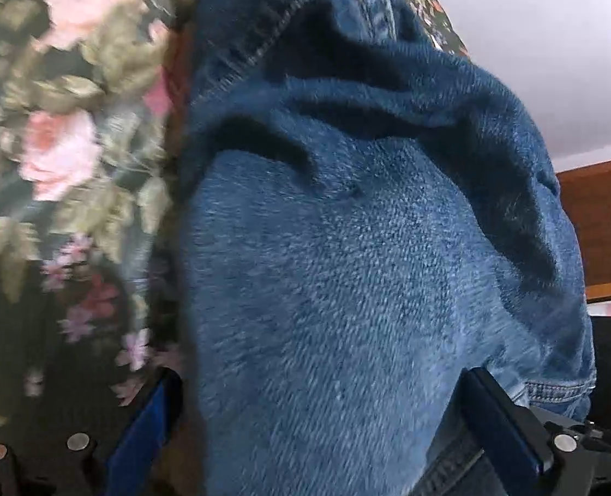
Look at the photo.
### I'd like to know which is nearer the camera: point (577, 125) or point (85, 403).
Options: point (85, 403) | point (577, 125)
point (85, 403)

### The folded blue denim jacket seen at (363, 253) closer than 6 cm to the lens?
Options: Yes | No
No

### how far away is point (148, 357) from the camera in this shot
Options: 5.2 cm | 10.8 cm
10.8 cm

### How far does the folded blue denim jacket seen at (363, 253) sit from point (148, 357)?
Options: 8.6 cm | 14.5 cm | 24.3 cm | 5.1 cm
8.6 cm

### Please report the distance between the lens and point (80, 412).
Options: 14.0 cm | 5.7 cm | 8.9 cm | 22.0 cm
8.9 cm

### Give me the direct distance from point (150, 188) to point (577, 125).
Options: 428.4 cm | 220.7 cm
220.7 cm

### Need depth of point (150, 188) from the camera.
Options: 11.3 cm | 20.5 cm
11.3 cm

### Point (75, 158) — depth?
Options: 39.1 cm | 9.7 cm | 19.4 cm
9.7 cm

